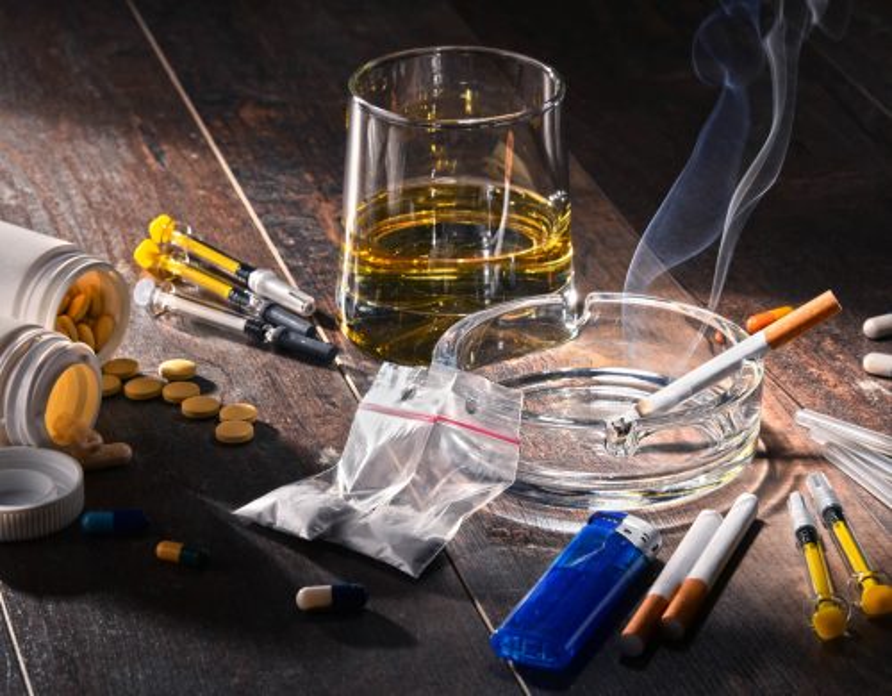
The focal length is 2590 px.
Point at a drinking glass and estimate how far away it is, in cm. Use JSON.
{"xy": [448, 193], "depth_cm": 87.4}
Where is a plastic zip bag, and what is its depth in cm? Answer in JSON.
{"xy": [407, 468], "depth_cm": 79.5}
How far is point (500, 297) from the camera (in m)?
0.867
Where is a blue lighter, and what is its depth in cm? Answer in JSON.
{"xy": [577, 591], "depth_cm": 74.5}
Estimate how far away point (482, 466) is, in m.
0.793
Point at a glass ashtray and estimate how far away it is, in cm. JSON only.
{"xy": [605, 389], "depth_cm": 86.3}
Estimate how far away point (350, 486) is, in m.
0.795
